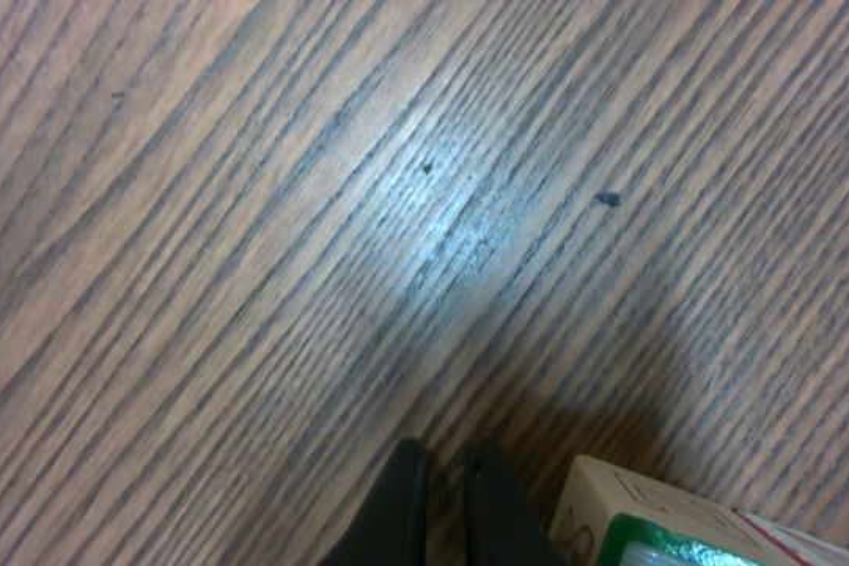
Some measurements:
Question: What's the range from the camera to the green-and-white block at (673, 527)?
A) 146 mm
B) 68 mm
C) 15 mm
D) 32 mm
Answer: B)

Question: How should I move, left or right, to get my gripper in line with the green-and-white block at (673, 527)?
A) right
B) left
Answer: A)

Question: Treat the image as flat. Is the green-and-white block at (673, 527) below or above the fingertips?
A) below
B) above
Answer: A)

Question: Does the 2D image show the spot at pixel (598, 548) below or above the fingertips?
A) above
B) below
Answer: B)

